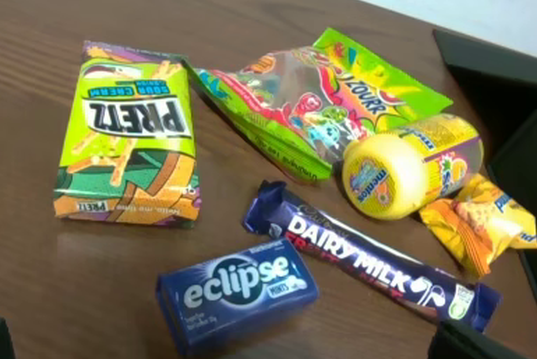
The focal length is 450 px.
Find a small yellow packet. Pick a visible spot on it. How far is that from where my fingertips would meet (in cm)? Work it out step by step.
Where the fingertips would meet: pixel (212, 342), depth ~ 9.5 cm
Small yellow packet: pixel (481, 224), depth ~ 27.5 cm
Forward = object depth - fingertip depth = 27.5 - 9.5 = 18.0 cm
Right of the fingertips ~ 16.3 cm
Down from the fingertips ~ -0.8 cm
Distance = sqrt(forward**2 + right**2 + down**2) = sqrt(18.0**2 + 16.3**2 + (-0.8)**2) = 24.3 cm
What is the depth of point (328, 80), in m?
0.359
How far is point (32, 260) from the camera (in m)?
0.237
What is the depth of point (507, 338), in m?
0.268
